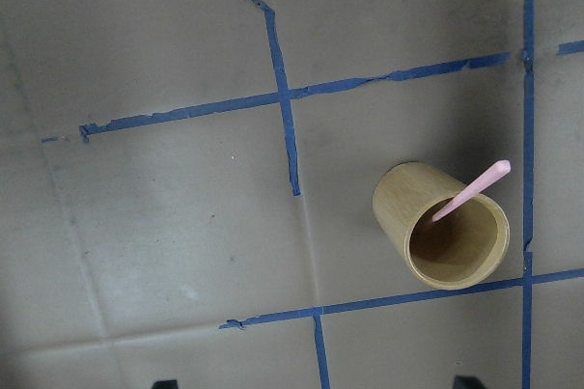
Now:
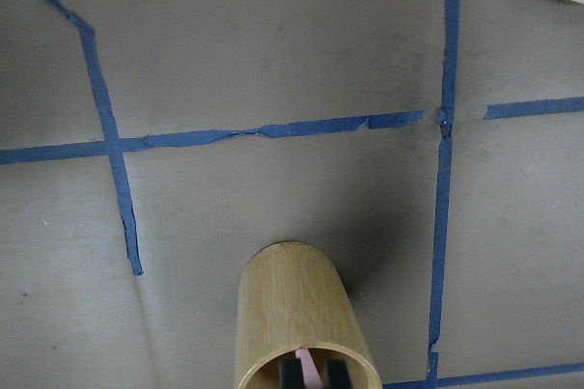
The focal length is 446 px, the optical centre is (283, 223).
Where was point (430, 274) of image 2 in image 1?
[521, 183]
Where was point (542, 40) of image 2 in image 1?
out of view
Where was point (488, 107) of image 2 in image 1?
[560, 46]
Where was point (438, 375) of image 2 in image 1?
[533, 273]
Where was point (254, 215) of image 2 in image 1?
[384, 142]
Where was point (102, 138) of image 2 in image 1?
[276, 90]
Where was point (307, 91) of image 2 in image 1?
[423, 43]
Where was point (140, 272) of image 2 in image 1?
[298, 193]
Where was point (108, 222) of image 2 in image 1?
[277, 154]
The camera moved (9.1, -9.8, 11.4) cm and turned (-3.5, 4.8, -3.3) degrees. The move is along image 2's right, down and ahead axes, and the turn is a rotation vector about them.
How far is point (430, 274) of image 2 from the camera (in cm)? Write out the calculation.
Match in image 1: (521, 183)
Lens distortion: small
Corrected for the turn = (521, 183) rotated by (3.5, -4.8, 3.3) degrees = (479, 170)
Parallax in y = 170 − 274 = -104 px
Pixels from centre = 170 − 223 = -53 px
Depth = (focal length × move down − pixels from centre × move ahead) ÷ parallax = (446 × (-9.8) − (-53) × 11.4) ÷ (-104) = (-4370.8 − (-604.2)) ÷ (-104) = -3766.6 ÷ (-104) = 36.2 cm
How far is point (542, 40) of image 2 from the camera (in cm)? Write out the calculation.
Match in image 1: out of view, so can't triangulate
Estimated depth ≈ 30.2 cm
